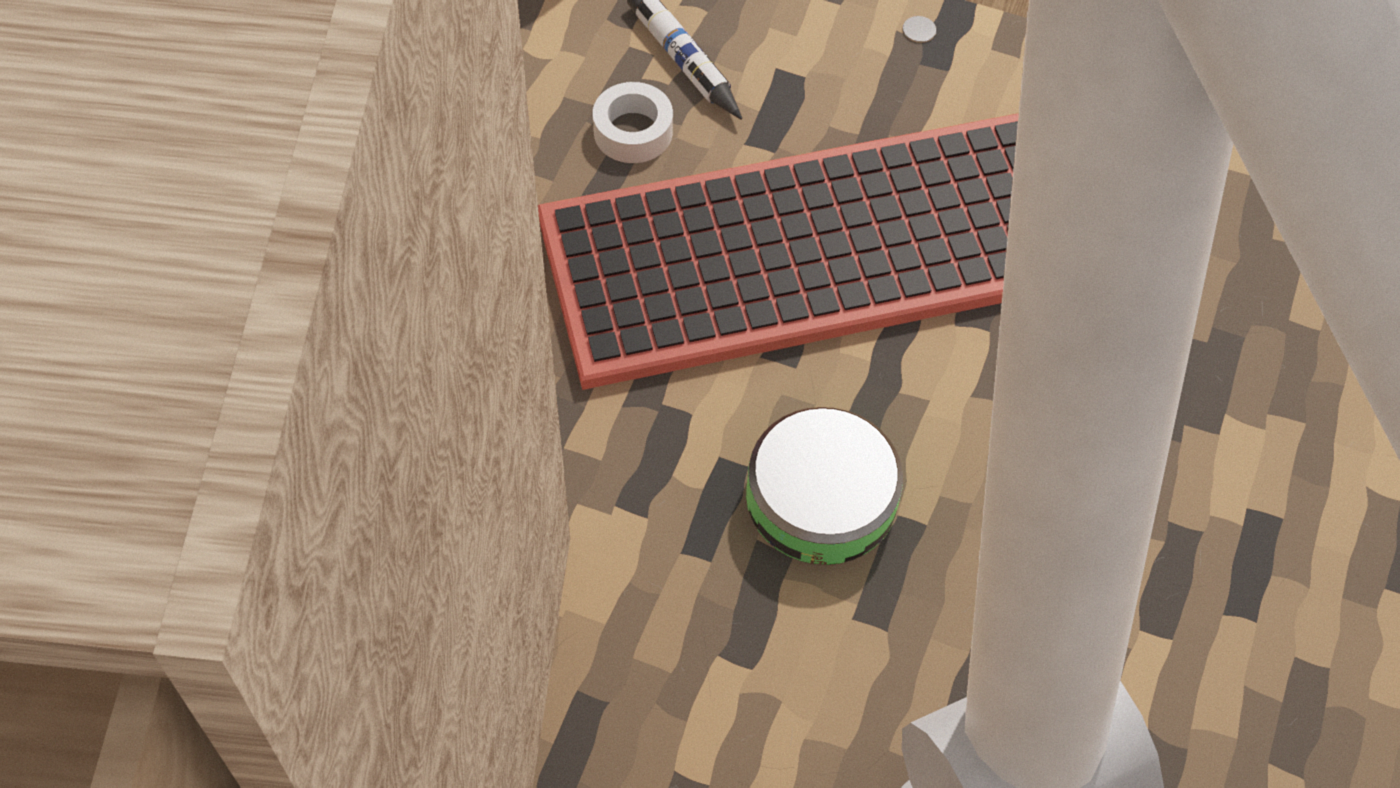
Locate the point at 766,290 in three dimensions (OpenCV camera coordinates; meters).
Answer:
(0.040, -0.062, 1.022)

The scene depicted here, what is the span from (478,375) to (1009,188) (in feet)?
1.84

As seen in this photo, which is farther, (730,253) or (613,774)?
(730,253)

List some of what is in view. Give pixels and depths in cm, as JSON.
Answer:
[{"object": "can", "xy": [823, 485], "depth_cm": 93.6}, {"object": "coin", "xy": [919, 29], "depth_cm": 115.1}]

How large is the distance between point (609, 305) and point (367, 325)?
1.986 feet

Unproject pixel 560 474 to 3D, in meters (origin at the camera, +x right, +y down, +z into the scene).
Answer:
(-0.071, 0.041, 0.873)

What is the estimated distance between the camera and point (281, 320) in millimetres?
361

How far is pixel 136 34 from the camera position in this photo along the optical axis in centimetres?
40.2

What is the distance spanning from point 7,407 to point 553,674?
58.6 cm

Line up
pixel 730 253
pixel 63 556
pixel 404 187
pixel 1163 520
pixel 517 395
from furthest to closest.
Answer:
pixel 730 253, pixel 1163 520, pixel 517 395, pixel 404 187, pixel 63 556

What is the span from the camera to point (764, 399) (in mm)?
1003

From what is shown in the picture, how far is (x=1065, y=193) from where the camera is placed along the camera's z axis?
457mm

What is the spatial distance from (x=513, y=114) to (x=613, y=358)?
0.40 m

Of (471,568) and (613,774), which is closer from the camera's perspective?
(471,568)

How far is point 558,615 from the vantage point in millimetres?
930

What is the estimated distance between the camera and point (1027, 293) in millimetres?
494

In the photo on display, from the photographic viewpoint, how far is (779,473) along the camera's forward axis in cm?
93.9

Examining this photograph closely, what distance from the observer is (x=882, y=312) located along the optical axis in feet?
3.35
